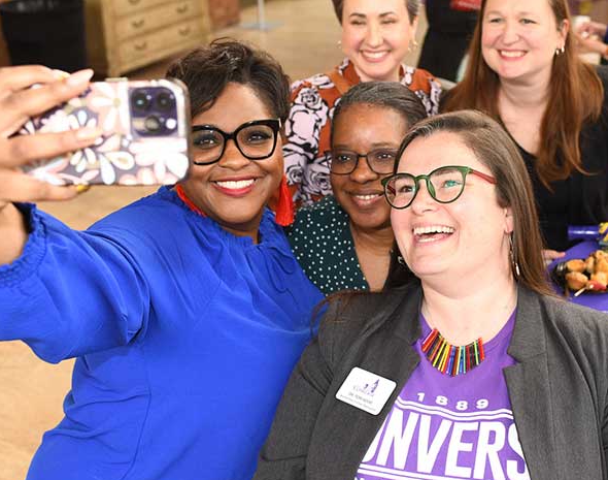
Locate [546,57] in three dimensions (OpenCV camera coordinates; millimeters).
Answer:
(773, -581, 2701)

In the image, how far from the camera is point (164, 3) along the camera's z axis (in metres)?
8.04

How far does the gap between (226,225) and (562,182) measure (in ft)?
4.74

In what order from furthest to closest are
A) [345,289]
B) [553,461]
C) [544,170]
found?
[544,170] > [345,289] > [553,461]

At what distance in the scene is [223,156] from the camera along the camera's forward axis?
165cm

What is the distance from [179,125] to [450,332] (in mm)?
838

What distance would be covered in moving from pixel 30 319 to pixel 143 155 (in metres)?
0.27

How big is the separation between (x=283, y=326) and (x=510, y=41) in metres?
1.44

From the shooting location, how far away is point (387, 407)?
1.62 m

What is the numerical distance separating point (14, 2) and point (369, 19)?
16.7 ft

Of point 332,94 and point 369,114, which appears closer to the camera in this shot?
point 369,114

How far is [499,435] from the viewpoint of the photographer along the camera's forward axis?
154cm

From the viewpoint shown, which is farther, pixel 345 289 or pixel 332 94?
pixel 332 94

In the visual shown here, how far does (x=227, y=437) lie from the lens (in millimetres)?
1597

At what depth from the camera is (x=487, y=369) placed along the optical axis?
5.38 ft

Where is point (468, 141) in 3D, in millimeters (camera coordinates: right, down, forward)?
(332, -198, 1717)

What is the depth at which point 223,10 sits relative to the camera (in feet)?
32.1

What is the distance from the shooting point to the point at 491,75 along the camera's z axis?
9.42ft

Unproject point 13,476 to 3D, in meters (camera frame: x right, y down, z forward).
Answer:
(-1.03, 0.84, 3.06)

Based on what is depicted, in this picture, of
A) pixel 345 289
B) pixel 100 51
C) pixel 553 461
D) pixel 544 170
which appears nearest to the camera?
pixel 553 461

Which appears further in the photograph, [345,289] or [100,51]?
[100,51]

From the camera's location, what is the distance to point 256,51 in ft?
5.74

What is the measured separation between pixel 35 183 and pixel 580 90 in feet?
7.10
